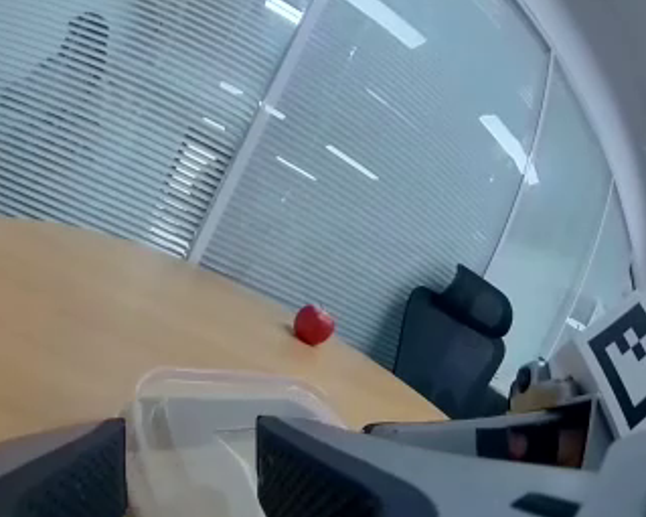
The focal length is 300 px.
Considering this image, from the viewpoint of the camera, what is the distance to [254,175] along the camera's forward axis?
2.826 feet

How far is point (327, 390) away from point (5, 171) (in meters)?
0.950

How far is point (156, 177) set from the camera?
2.389ft

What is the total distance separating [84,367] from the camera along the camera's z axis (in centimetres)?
17.2

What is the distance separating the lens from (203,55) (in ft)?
2.379

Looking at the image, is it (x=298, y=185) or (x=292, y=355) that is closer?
(x=292, y=355)

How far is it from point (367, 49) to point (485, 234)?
2.875 feet

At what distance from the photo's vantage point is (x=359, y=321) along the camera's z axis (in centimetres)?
115.0

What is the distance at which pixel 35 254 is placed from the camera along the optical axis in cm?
27.6

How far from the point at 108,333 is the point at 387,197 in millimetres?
994

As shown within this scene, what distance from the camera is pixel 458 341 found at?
125.8 centimetres

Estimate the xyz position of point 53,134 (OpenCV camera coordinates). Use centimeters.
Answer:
(-67.6, -35.4, 56.6)

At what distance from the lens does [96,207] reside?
65.9 centimetres

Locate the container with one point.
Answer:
[213, 432]

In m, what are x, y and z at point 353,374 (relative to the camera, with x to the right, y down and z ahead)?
(0.069, 0.229, 0.619)

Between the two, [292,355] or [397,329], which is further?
[397,329]

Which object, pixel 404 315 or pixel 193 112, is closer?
pixel 193 112

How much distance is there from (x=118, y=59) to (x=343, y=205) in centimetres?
79.5
